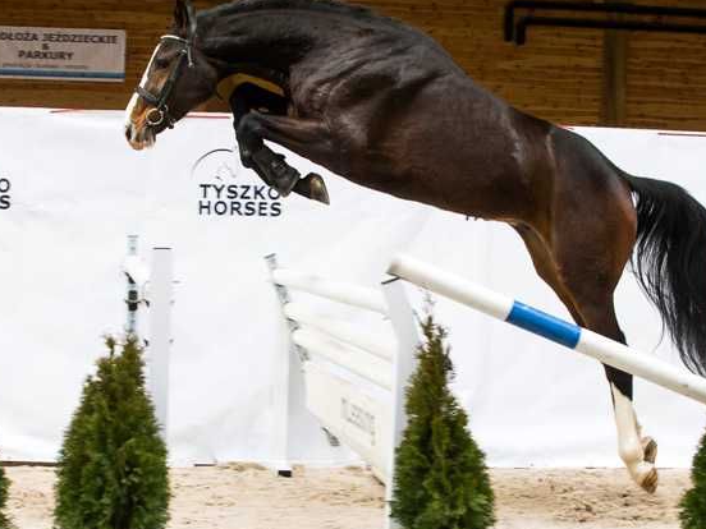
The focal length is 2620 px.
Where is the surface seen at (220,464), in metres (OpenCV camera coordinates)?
(-0.64, 0.96, 12.57)

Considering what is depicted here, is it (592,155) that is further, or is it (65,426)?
(65,426)

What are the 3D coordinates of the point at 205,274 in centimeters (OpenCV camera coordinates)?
(-71, 5, 1252)

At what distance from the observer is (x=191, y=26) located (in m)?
9.02

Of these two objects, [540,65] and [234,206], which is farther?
[540,65]

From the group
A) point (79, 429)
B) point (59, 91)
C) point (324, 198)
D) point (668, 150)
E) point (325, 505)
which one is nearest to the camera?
point (79, 429)

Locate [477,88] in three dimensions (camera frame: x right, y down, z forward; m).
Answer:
(0.45, -0.63, 9.35)

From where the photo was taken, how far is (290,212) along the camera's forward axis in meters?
12.7

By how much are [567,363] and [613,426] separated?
0.43 metres

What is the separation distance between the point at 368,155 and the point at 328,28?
498 millimetres

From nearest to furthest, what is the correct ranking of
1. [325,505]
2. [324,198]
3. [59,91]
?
[324,198] → [325,505] → [59,91]

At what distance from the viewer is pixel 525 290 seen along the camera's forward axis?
1288 cm

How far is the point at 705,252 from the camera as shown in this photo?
34.7 feet

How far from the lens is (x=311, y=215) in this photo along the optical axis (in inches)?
500

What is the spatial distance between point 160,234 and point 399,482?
519 cm

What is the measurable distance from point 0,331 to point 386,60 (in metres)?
3.78

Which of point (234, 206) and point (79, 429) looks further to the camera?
point (234, 206)

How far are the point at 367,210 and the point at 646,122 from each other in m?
10.5

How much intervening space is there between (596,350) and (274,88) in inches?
468

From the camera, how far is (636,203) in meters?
10.5

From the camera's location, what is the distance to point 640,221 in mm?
10520

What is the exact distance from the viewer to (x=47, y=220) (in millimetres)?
12410

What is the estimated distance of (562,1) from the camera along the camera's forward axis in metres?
22.5
